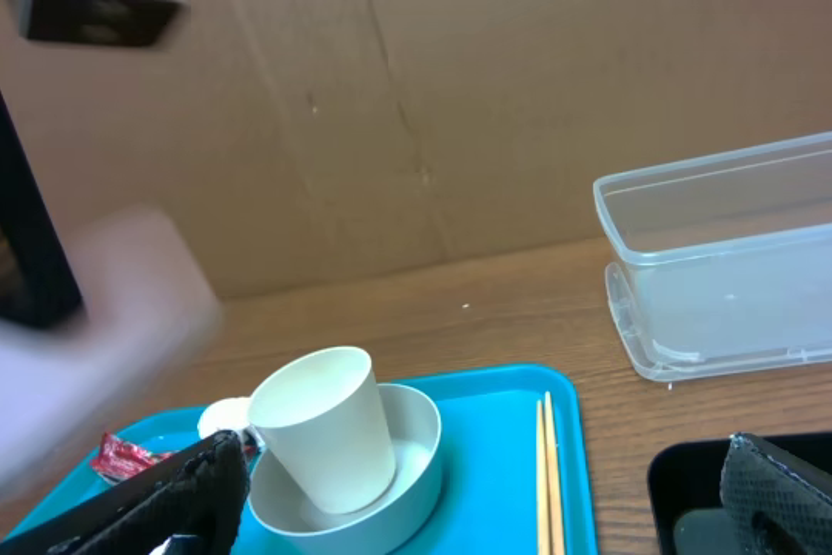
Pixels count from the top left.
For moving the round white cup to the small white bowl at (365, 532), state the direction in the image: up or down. down
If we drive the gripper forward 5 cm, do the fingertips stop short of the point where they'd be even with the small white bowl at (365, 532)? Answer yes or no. yes
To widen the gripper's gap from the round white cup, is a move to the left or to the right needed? right
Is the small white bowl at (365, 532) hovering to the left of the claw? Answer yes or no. yes
